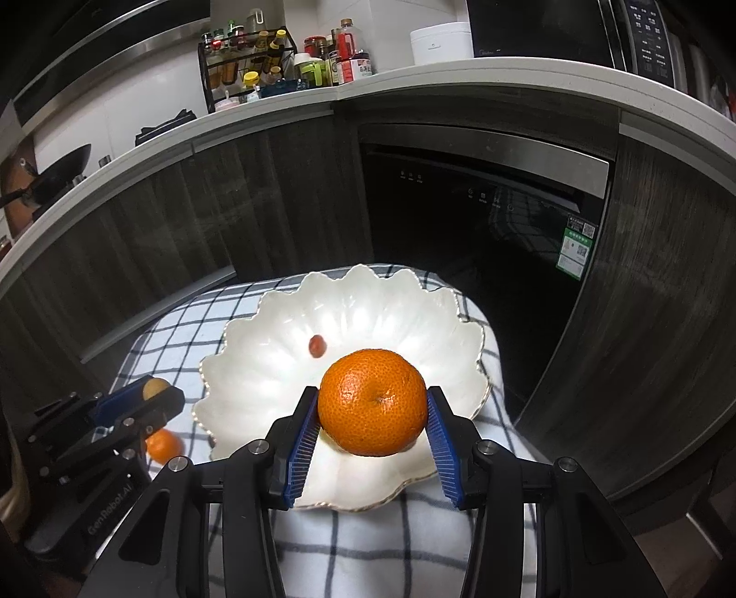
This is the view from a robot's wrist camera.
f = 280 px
Could you check which is nearer to the camera, the spot at pixel <499, 399> or the spot at pixel <557, 382>?
The spot at pixel <499, 399>.
Checking: how far is the spot at pixel <529, 352> from my camera right now?
476 mm.
Compute the depth of the spot at pixel <405, 509> in camera coordinates.
195 mm.
I'd like to know the distance between the spot at pixel <485, 477> and the spot at pixel <557, 382>.
482 mm.
Tell me the distance between the camera and the spot at pixel <485, 477>.
67 mm.
